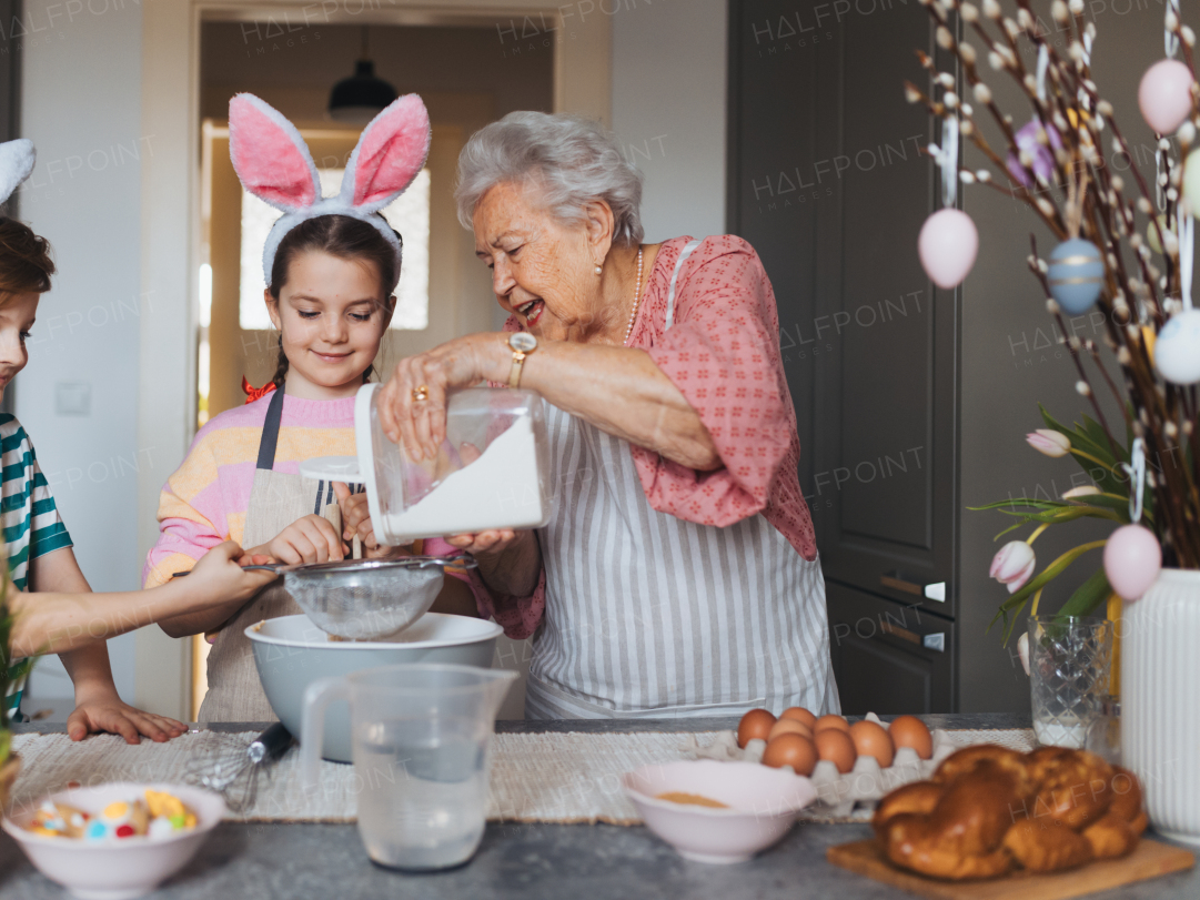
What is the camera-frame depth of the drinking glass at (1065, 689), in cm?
92.6
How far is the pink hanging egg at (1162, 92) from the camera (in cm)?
68.1
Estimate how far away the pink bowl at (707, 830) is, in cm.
71.0
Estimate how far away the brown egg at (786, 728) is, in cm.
88.7
